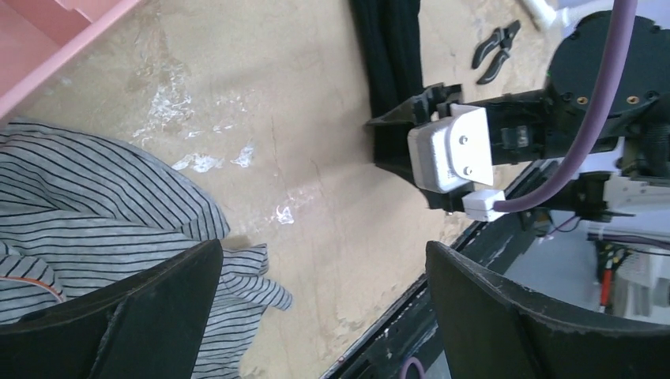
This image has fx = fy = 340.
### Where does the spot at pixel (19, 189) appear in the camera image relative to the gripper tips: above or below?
Above.

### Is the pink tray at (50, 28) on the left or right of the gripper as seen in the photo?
Left.

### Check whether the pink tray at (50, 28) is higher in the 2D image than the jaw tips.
Yes.

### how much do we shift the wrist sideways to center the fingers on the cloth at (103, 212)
Left by 15 centimetres.

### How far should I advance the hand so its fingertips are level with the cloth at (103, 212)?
6 centimetres.

